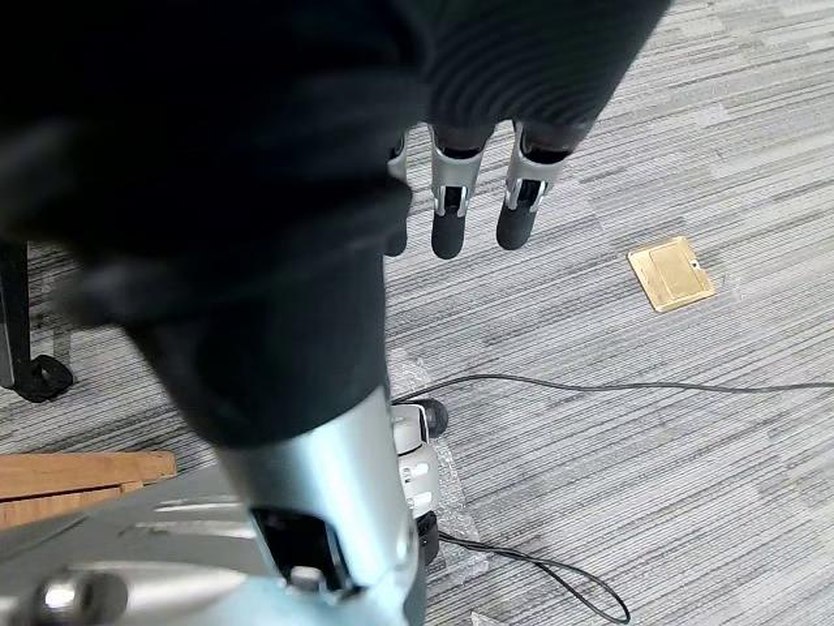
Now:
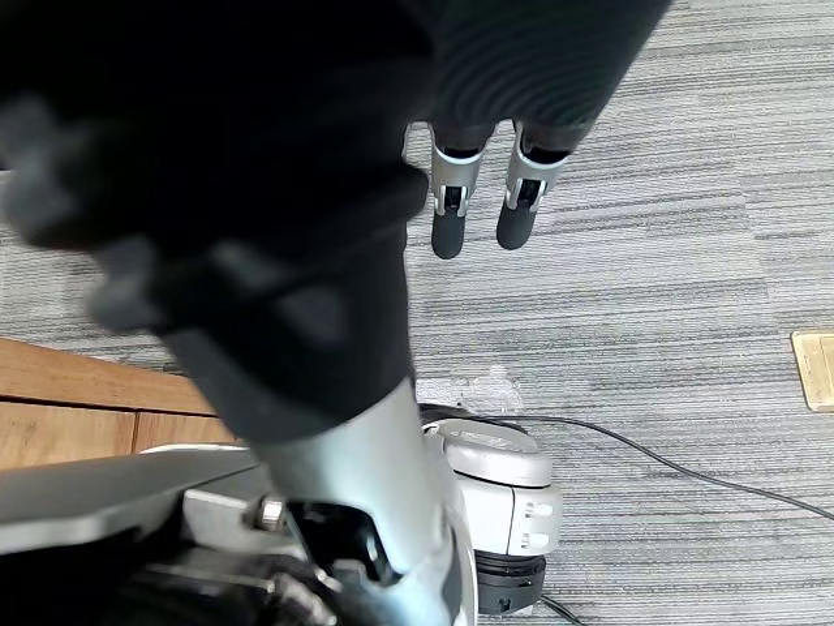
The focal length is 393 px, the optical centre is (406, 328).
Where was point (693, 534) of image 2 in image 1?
[600, 443]
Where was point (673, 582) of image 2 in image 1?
[595, 491]
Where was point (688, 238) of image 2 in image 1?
hidden
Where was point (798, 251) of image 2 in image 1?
[614, 186]
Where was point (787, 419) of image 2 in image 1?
[643, 325]
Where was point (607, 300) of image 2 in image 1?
[477, 264]
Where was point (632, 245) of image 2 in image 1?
[486, 210]
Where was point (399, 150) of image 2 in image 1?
on the gripper
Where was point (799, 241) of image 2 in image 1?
[613, 178]
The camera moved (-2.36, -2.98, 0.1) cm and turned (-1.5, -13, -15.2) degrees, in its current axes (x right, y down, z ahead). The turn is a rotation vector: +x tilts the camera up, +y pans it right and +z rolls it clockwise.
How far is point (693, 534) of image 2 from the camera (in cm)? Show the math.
Match in image 1: (600, 443)
Lens distortion: small
With the camera's turn undone = (600, 443) rotated by (1.5, 13, 15.2) degrees = (680, 513)
Shift in y = 513 - 534 = -21 px
Pixels from centre = 513 - 328 = 185 px
Depth = (focal length × move down - pixels from centre × move ahead) / shift = (393 × (-2.98) - 185 × 0.1) / (-21) = (-1171.14 - 18.5) / (-21) = -1189.64 / (-21) = 56.6 cm
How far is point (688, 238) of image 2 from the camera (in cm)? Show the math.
Match in image 1: hidden, so can't triangulate
Depth by eye ≈ 67.1 cm
